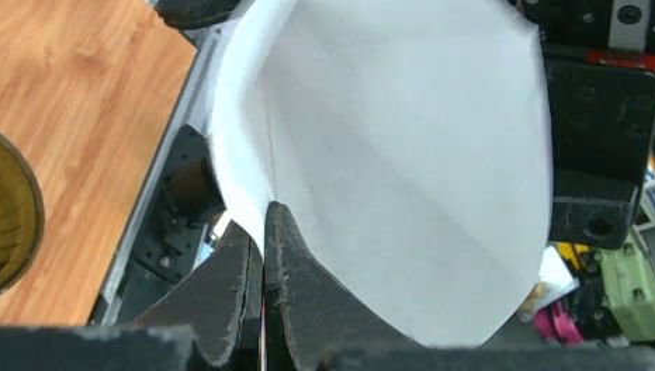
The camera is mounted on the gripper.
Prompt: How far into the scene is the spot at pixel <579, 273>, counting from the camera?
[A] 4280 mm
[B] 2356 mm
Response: A

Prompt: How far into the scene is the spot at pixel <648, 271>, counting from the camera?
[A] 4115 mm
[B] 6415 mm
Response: A

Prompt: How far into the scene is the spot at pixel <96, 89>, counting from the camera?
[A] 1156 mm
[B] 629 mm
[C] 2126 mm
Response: B

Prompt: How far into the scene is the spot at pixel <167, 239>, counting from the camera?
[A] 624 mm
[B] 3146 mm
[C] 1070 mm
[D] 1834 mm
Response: A

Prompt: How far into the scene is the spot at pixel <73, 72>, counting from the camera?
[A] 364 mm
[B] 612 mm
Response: B

